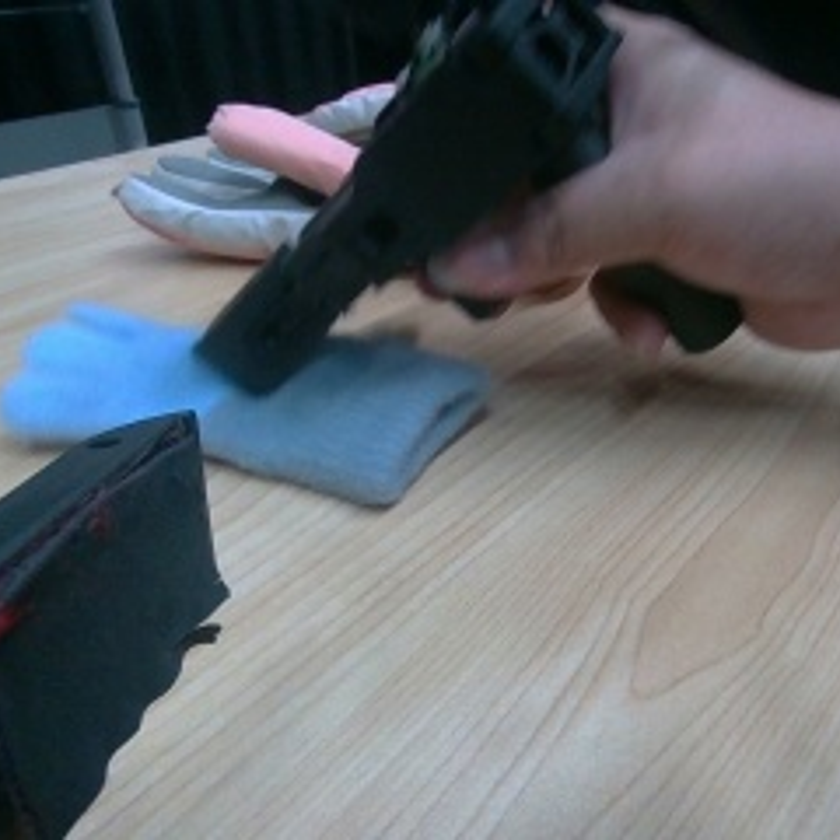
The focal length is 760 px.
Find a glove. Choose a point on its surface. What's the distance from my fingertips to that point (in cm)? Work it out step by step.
Where the fingertips would meet: at (568, 471), depth ≈ 11.4 cm
Glove: at (327, 421), depth ≈ 21.4 cm
Ahead = object depth - fingertip depth = 21.4 - 11.4 = 10.0 cm
Right of the fingertips ≈ -5.9 cm
Down from the fingertips ≈ -0.7 cm
Distance = √(ahead² + right² + down²) = √(10.0² + (-5.9)² + (-0.7)²) = 11.6 cm
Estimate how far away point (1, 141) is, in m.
1.42
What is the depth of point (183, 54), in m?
1.37
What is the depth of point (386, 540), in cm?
19.1
